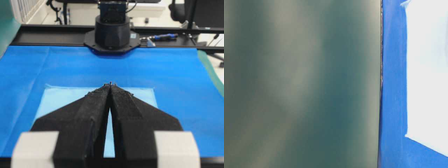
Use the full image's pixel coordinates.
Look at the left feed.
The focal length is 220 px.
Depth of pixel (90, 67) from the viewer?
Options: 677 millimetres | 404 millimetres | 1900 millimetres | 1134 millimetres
677 millimetres

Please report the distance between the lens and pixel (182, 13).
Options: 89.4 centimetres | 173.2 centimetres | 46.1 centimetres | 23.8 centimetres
173.2 centimetres

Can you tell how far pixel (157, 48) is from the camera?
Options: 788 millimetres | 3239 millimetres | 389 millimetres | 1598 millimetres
788 millimetres

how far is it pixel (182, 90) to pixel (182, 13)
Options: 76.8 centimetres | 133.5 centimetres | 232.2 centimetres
133.5 centimetres

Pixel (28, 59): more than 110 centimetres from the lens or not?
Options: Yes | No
No

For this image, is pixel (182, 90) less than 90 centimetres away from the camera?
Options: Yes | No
Yes

